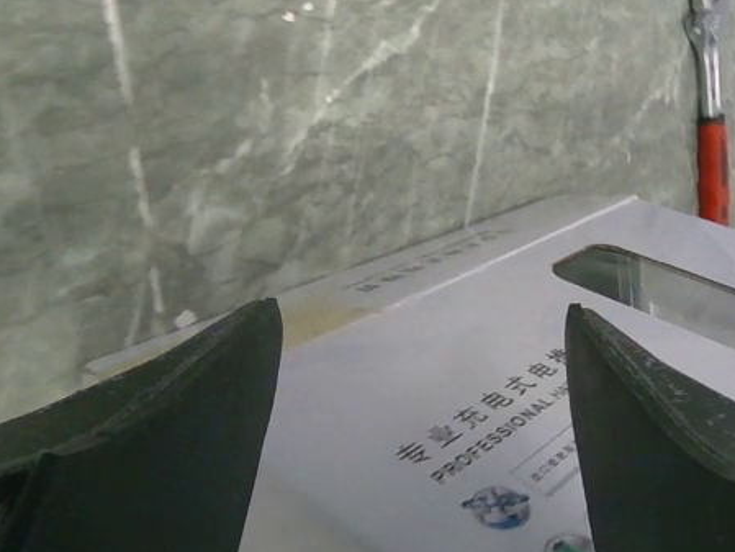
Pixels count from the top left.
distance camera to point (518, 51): 15 inches
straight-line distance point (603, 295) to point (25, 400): 8 inches
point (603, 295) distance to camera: 10 inches
